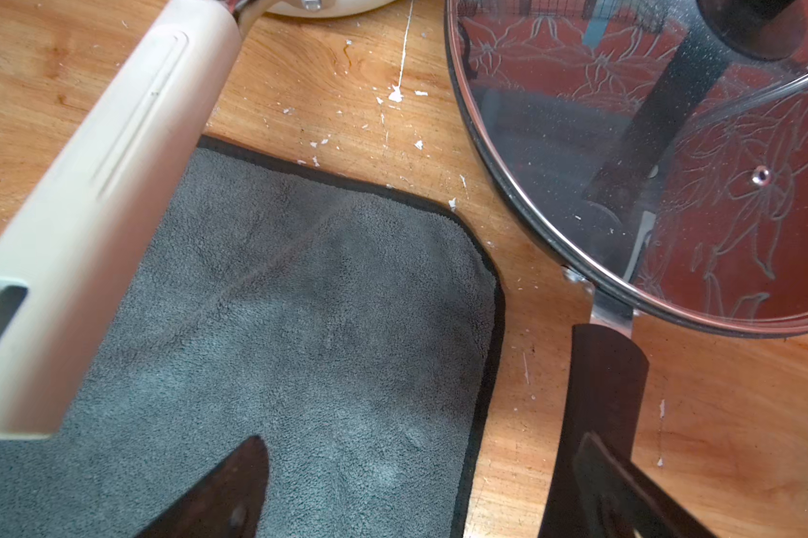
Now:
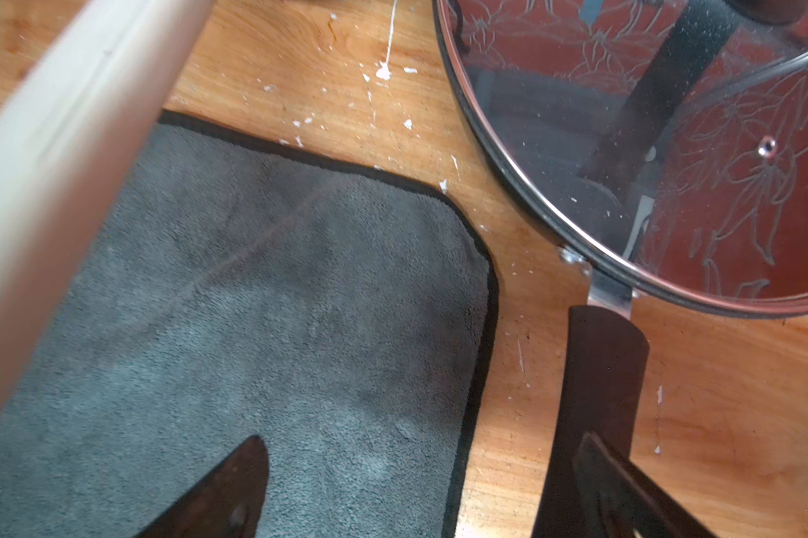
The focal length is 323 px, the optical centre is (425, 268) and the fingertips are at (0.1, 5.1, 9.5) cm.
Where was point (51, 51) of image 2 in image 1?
[104, 92]
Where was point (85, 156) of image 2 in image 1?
[136, 189]
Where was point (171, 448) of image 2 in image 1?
[194, 453]
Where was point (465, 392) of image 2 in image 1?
[472, 404]
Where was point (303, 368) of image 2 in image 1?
[318, 378]
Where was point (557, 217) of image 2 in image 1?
[560, 240]
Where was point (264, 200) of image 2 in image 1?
[283, 217]
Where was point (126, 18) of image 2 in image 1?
[169, 61]
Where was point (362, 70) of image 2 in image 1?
[375, 93]
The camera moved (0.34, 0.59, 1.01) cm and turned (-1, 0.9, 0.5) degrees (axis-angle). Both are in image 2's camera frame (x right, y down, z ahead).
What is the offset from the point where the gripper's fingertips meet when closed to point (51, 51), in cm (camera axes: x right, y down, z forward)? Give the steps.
Match in image 1: (104, 92)
Lens distortion: small
With the camera's turn undone = (104, 92) rotated by (1, -0.9, -0.5) degrees = (89, 85)
Disparity in x = 89 - 51 = 38 px
Pixels from centre = 89 - 425 = -336 px
Depth = (focal length × move right - pixels from centre × move ahead) / disparity = (323 × 0.34 - (-336) × 1.01) / 38 = (109.82 - (-339.36)) / 38 = 449.18 / 38 = 11.8 cm
Right of the camera ≈ -13.8 cm
Down from the camera ≈ -7.4 cm
From the fingertips = (right, down, depth) - fingertips = (-13.8, -7.4, 11.8) - (0.1, 5.1, 9.5) = (-13.9, -12.5, 2.3) cm
Would the fingertips close on that exact spot? no
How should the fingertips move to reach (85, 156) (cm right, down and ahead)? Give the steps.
Match in image 1: (136, 189)
Lens distortion: small
With the camera's turn undone = (136, 189) rotated by (1, -0.9, -0.5) degrees = (125, 184)
Disparity in x = 125 - 85 = 40 px
Pixels from centre = 125 - 425 = -300 px
Depth = (focal length × move right - pixels from centre × move ahead) / disparity = (323 × 0.34 - (-300) × 1.01) / 40 = (109.82 - (-303)) / 40 = 412.82 / 40 = 10.3 cm
Right of the camera ≈ -10.9 cm
Down from the camera ≈ -3.3 cm
From the fingertips = (right, down, depth) - fingertips = (-10.9, -3.3, 10.3) - (0.1, 5.1, 9.5) = (-11.0, -8.4, 0.8) cm
Would the fingertips close on that exact spot? no
